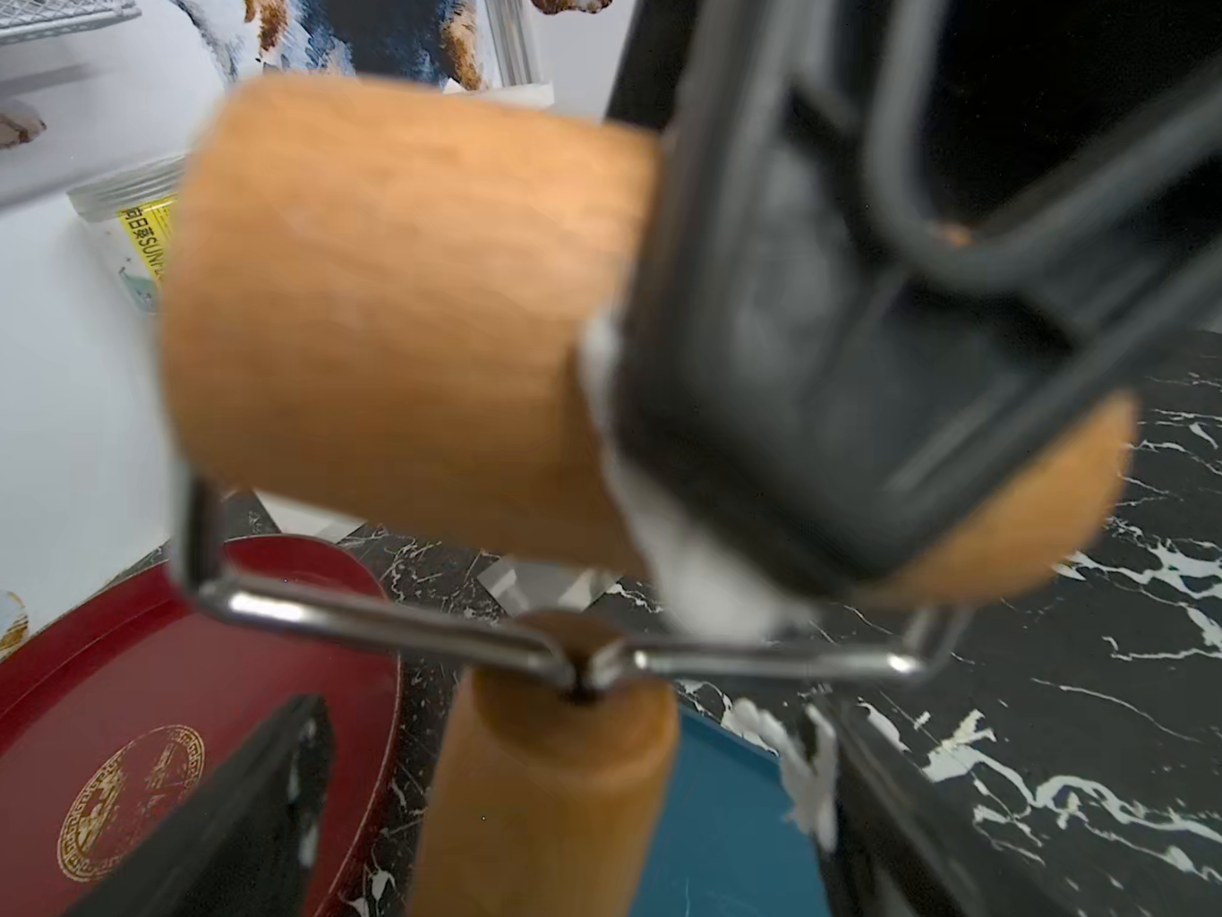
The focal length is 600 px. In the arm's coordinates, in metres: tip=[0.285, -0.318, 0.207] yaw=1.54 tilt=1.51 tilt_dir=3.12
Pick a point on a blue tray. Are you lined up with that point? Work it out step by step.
Blue tray: at (731, 865)
Where the gripper would land if lowered vertically: (568, 724)
Offset right in the image ≈ 0.030 m
Offset up in the image ≈ 0.058 m (measured in the arm's xy plane; from this camera angle, the point appears below the landing spot)
Image right, in the arm's axes = (cos(yaw), sin(yaw)) = (cos(1.54), sin(1.54)) = (0.031, 1.000)
Image up, in the arm's axes = (-sin(yaw), cos(yaw)) = (-1.000, 0.031)
Move = offset right * image right + offset up * image up = 0.030 * (0.031, 1.000) + 0.058 * (-1.000, 0.031) = (-0.057, 0.032) m
Goal = tip + move = (0.285, -0.318) + (-0.057, 0.032) = (0.228, -0.286) m
Distance to move = sqrt((-0.057)^2 + 0.032^2) = 0.065 m
Lined up (within 0.02 m)? 0.065 >= 0.02, so no
